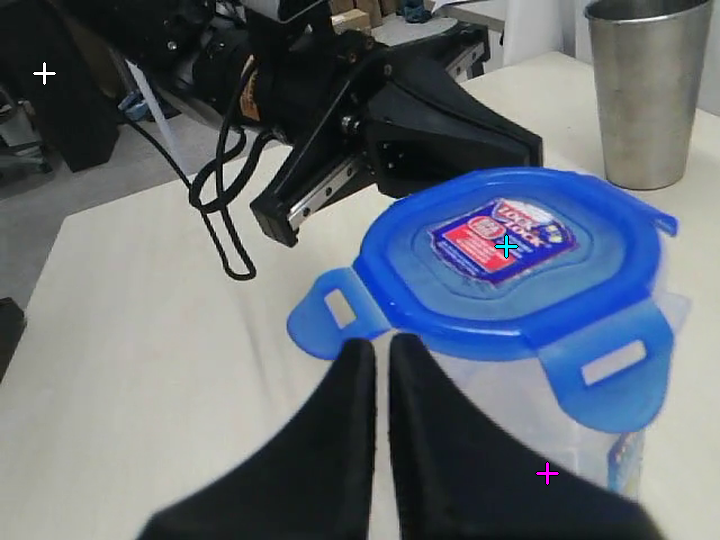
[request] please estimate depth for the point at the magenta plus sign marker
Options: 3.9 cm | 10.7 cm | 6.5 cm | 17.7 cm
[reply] 6.5 cm
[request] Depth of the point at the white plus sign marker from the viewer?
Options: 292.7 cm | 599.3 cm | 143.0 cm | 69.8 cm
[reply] 292.7 cm
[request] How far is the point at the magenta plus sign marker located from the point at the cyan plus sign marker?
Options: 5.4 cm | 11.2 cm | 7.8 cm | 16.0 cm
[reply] 11.2 cm
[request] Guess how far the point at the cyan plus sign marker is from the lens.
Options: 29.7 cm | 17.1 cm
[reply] 17.1 cm
